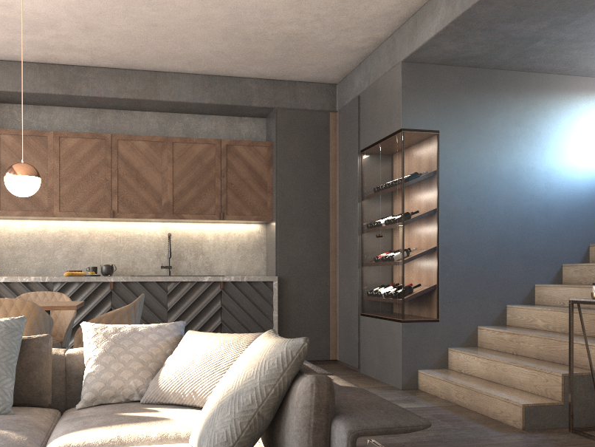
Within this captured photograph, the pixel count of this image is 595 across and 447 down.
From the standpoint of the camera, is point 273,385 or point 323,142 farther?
point 323,142

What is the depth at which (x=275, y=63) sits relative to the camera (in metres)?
6.58

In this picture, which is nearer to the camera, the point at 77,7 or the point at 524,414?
the point at 524,414

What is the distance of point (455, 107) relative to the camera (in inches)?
225

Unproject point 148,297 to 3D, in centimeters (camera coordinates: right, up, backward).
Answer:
(-151, -75, -652)

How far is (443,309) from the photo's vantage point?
554cm

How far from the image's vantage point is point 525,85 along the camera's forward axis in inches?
232

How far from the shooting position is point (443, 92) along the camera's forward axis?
569cm

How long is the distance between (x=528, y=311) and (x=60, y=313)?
12.6ft

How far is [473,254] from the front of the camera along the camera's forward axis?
223 inches

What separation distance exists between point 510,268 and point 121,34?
156 inches

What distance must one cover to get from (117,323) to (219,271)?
2.95 meters

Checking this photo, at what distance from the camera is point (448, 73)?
5716 millimetres

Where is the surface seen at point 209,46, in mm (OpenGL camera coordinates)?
(-809, 1608, -6116)

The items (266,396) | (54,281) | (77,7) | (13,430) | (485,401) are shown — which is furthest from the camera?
(54,281)

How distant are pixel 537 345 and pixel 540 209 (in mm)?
1518

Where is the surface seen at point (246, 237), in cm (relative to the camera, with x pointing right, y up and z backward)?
(-57, -16, -740)

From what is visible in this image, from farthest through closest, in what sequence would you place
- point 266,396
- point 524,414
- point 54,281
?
1. point 54,281
2. point 524,414
3. point 266,396

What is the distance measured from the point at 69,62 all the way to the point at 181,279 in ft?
7.86

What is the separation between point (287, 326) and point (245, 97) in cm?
248

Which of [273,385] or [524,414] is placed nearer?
[273,385]

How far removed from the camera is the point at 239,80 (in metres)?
7.02

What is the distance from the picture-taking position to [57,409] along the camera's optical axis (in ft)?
10.1
